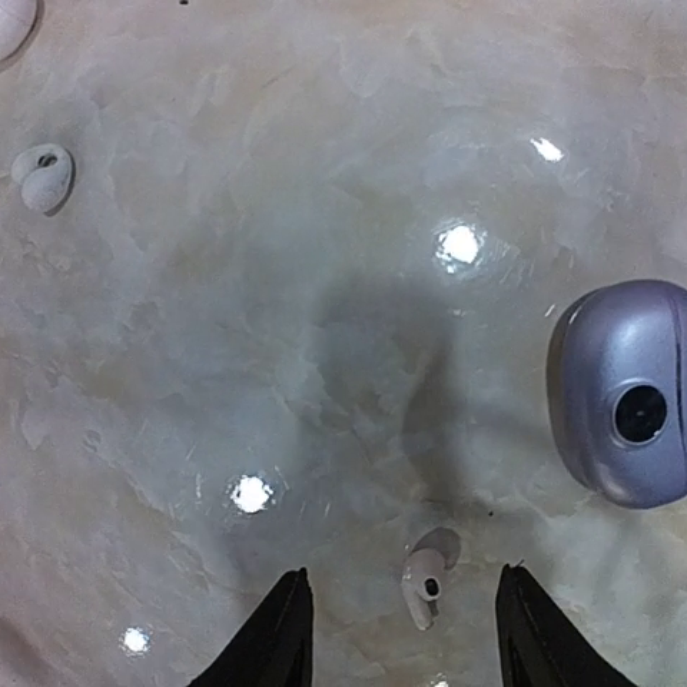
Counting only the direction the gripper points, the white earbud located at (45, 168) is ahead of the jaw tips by 3 inches.
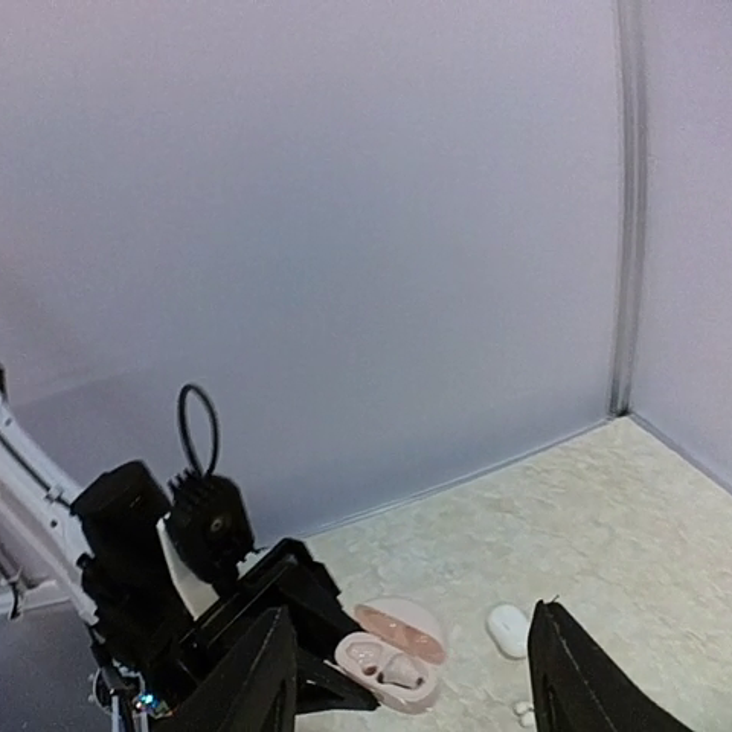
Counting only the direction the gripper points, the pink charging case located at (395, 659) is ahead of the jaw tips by 2 inches.
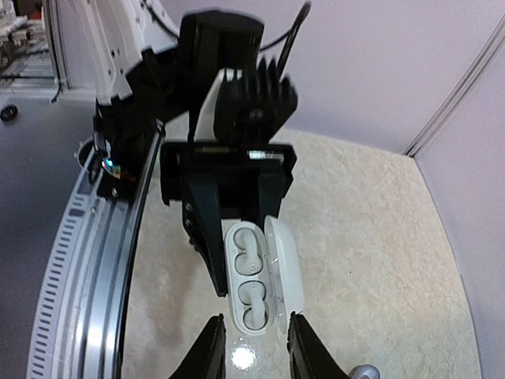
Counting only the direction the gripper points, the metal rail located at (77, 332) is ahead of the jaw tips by 4 inches.
